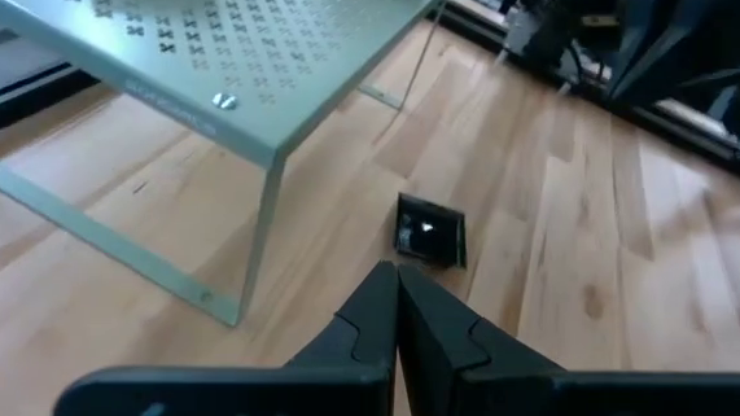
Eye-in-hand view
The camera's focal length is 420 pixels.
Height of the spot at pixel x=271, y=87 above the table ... 15.0 centimeters
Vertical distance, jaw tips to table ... 16.5 centimeters
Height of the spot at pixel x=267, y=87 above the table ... 15.0 centimeters
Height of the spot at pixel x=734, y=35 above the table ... 20.2 centimeters
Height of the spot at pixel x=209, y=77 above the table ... 14.9 centimeters
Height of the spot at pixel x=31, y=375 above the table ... 0.0 centimeters
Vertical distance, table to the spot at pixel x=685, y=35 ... 19.3 centimeters
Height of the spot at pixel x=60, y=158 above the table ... 0.0 centimeters
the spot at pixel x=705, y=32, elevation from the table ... 19.8 centimeters
